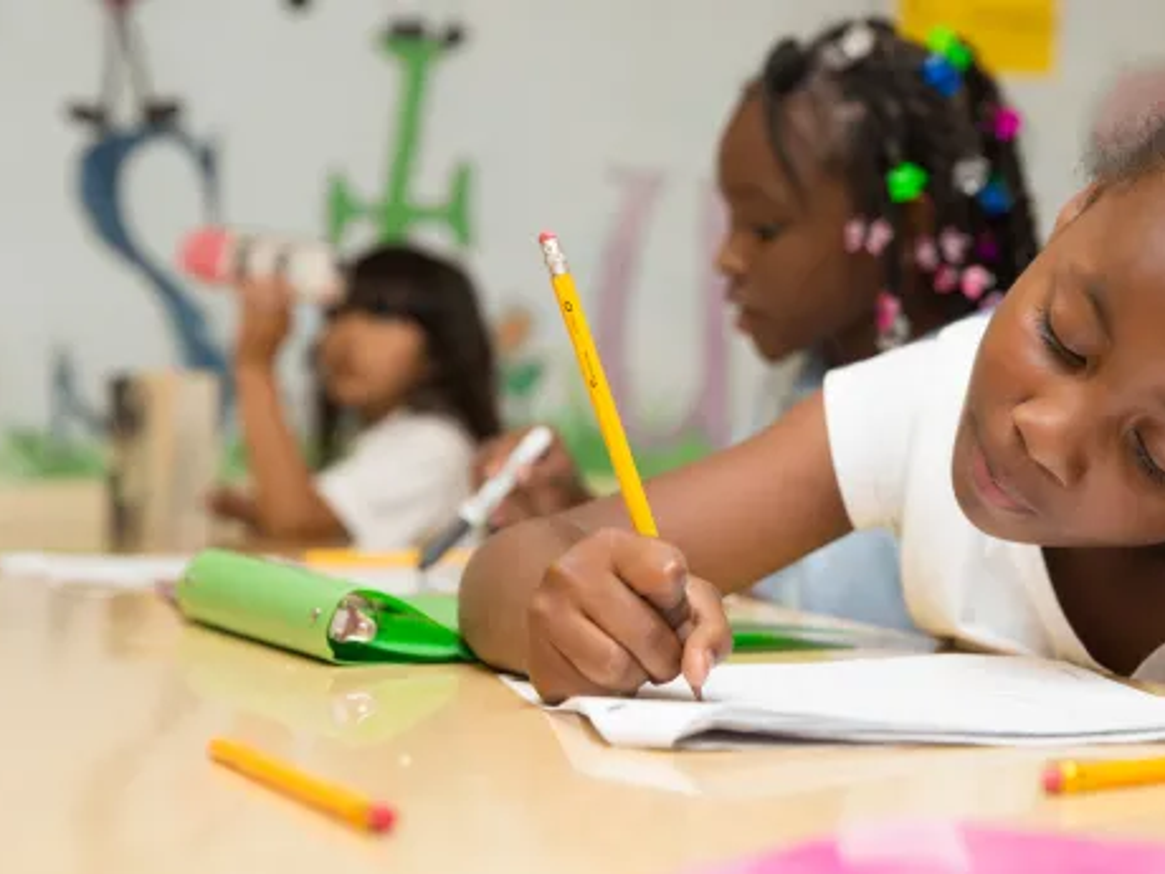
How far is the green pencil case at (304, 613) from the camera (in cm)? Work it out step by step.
Edges: (172, 587), (473, 655)
Real span: about 13.0 cm
Span in pixels = sqrt((473 - 172)^2 + (655 - 587)^2) = 309 px
Focal length: about 1830 px
Depth = focal length * real span / span in pixels = 1830 * 13.0 / 309 = 77.0 cm
